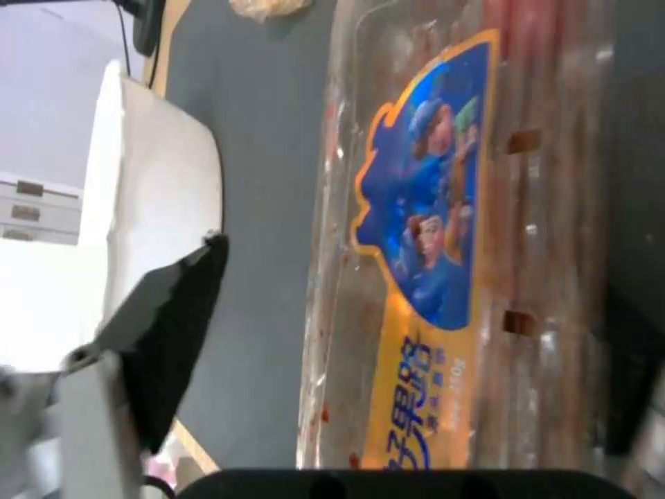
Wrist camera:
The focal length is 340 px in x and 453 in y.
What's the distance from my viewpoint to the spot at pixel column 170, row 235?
254 millimetres.
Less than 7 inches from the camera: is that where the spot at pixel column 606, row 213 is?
Yep.
